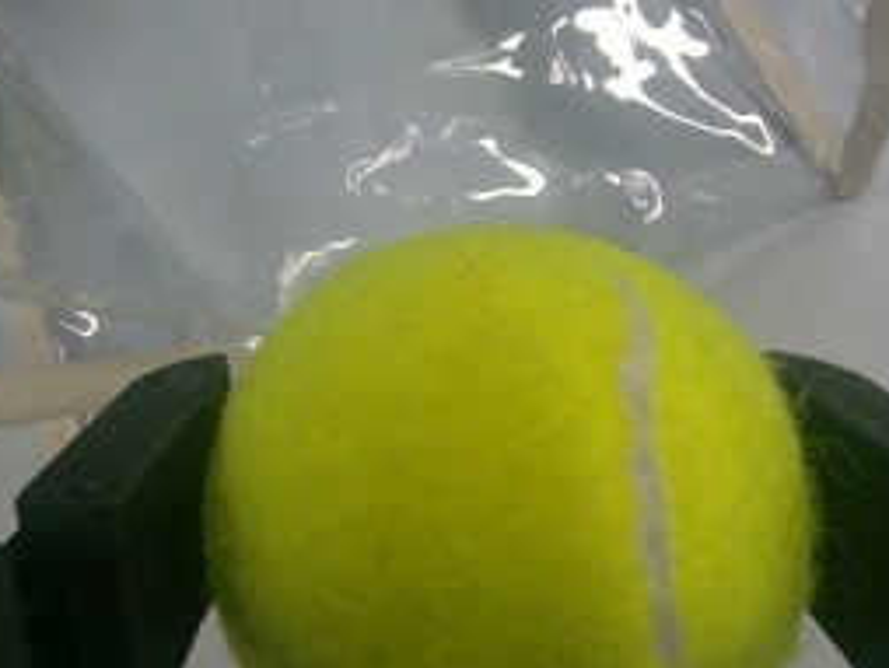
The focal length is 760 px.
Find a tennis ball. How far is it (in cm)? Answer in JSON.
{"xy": [512, 508], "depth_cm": 6.5}
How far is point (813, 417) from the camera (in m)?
0.086
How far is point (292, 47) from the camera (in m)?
0.262
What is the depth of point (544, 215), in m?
0.231
